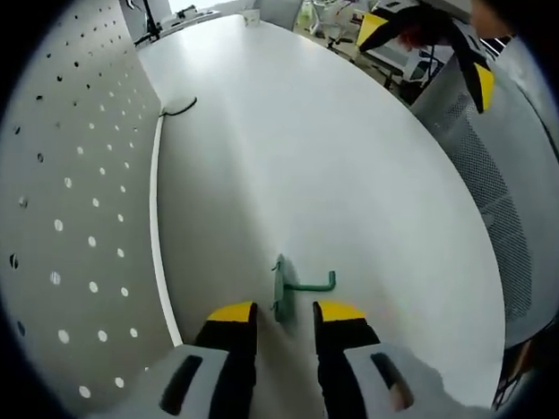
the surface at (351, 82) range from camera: 23.9 centimetres
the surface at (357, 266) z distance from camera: 13.0 centimetres
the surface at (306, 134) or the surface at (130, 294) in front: The surface at (130, 294)
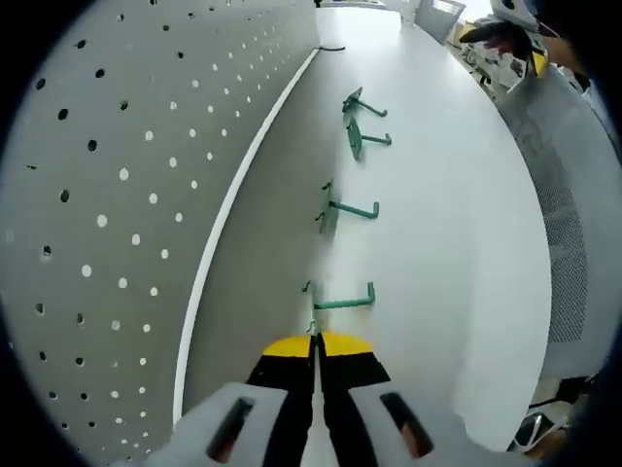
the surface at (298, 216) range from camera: 16.0 centimetres
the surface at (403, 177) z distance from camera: 16.3 centimetres
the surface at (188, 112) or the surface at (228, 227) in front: The surface at (188, 112)
